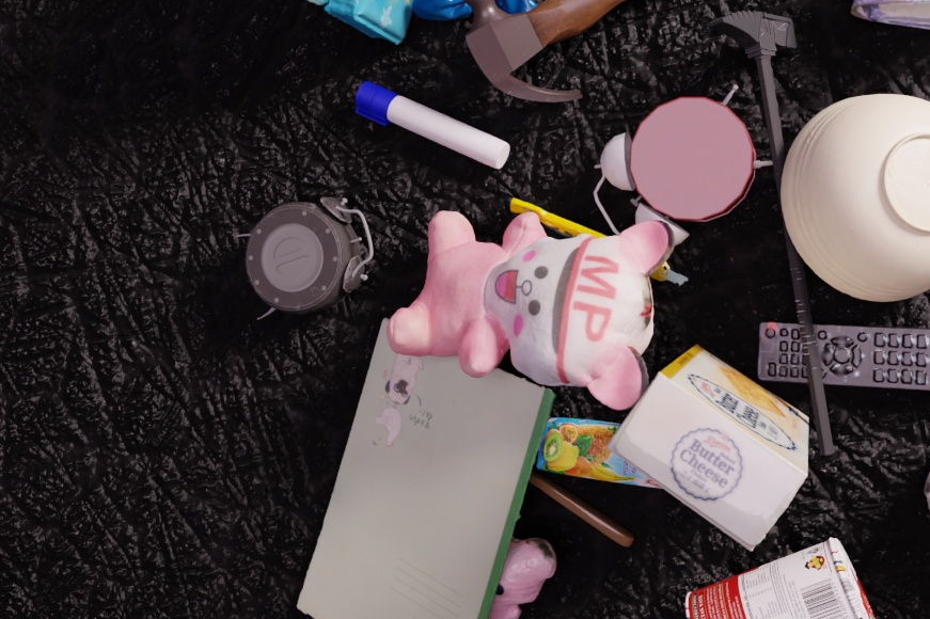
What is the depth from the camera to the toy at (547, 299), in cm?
72.1
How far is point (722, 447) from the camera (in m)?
0.62
